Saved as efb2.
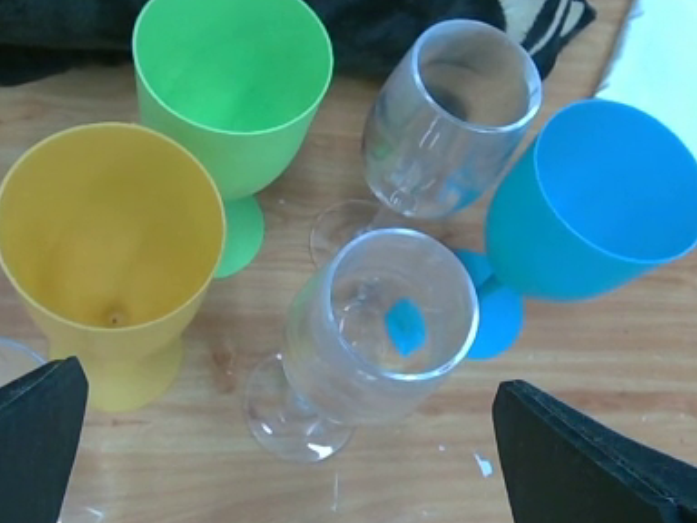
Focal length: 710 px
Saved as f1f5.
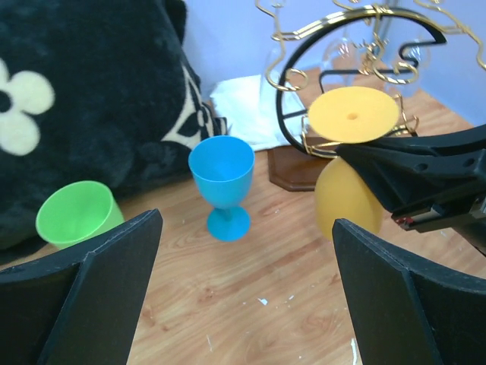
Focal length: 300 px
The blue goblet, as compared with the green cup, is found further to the right in the image.
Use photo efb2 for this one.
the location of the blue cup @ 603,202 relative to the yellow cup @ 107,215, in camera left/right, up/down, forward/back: 23.9 cm right, 1.1 cm up and 3.6 cm forward
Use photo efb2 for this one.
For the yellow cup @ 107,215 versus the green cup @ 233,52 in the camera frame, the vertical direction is down.
